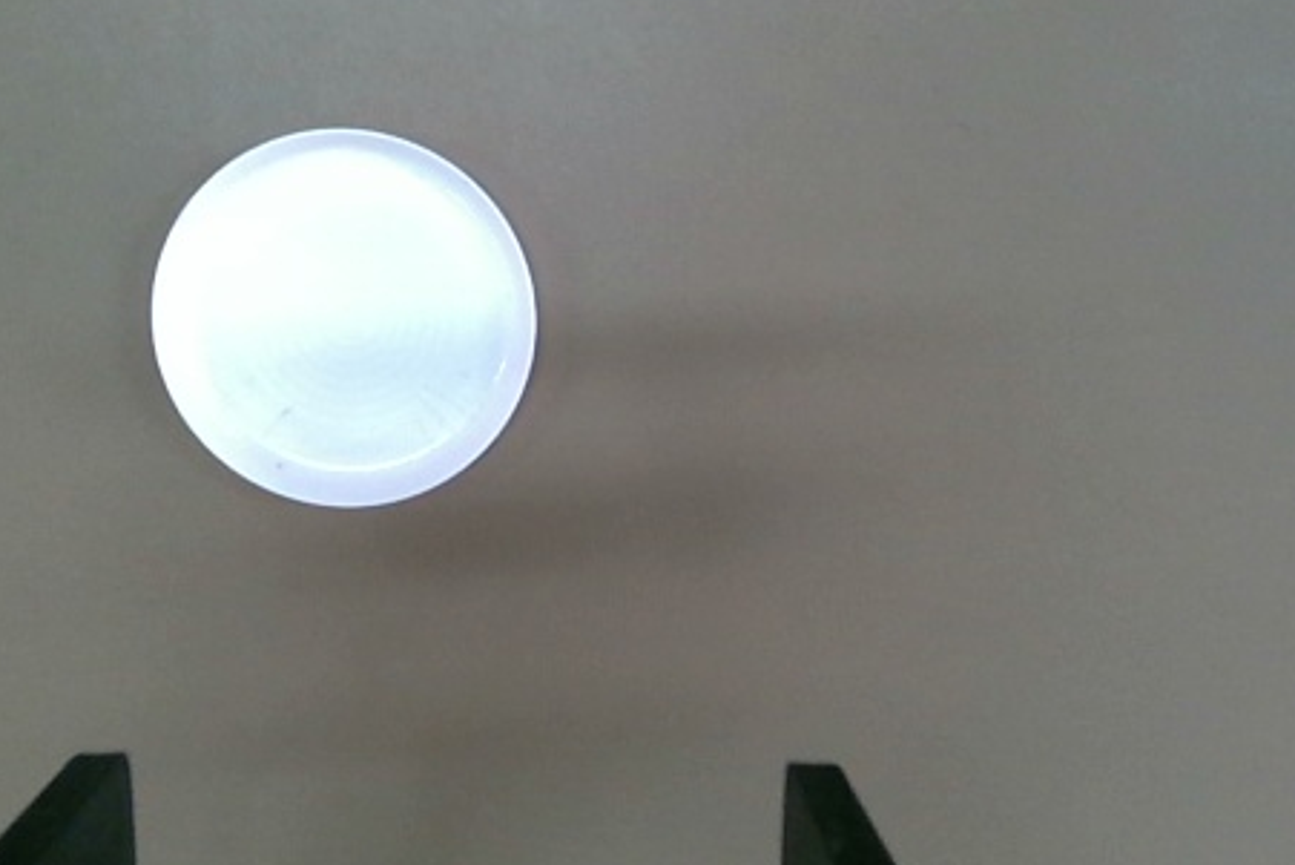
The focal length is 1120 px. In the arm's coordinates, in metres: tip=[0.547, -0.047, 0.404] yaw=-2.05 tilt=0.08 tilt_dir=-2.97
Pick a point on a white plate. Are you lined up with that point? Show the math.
White plate: pixel (340, 291)
Where the gripper would land: (473, 360)
Offset right in the image ~ -0.066 m
Offset up in the image ~ 0.037 m
Image right, in the arm's axes = (cos(yaw), sin(yaw)) = (cos(-2.05), sin(-2.05)) = (-0.461, -0.887)
Image up, in the arm's axes = (-sin(yaw), cos(yaw)) = (0.887, -0.461)
Move = offset right * image right + offset up * image up = -0.066 * (-0.461, -0.887) + 0.037 * (0.887, -0.461) = (0.063, 0.041) m
New position = tip + move = (0.547, -0.047) + (0.063, 0.041) = (0.610, -0.006) m
Distance to move = sqrt(0.063**2 + 0.041**2) = 0.075 m
Lined up (within 0.02 m)? 0.075 >= 0.02, so no
